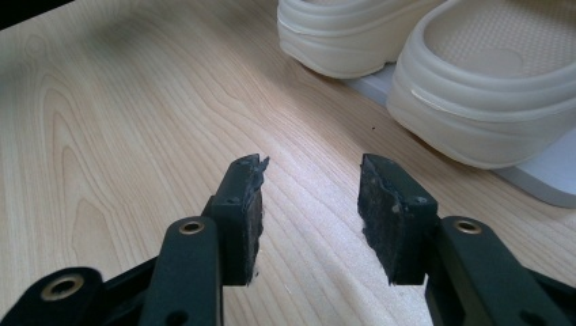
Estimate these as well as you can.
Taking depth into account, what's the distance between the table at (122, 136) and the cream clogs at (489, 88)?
Roughly 0.235 meters.

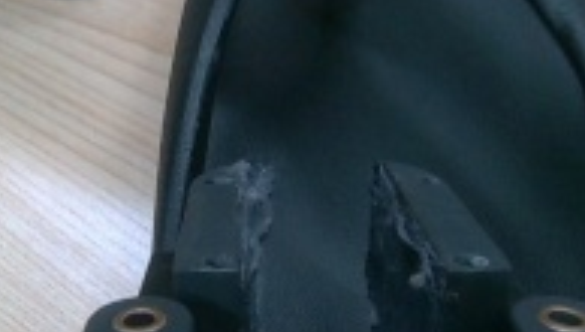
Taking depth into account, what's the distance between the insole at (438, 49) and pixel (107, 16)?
Roughly 0.099 meters.

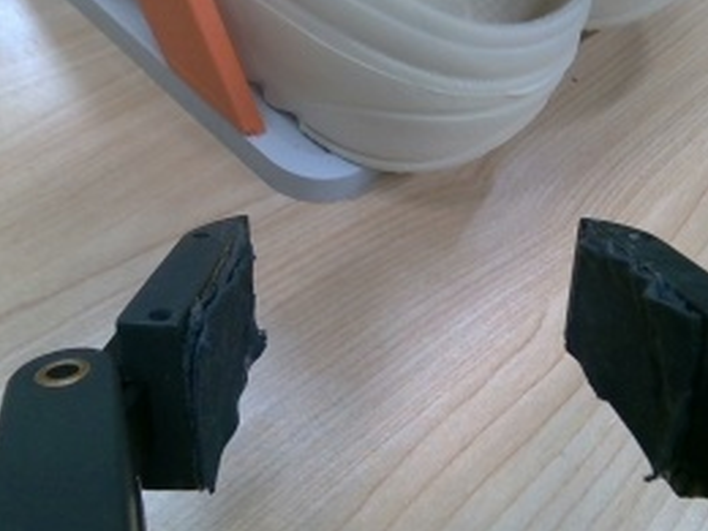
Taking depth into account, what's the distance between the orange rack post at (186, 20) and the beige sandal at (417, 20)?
Roughly 0.065 meters.

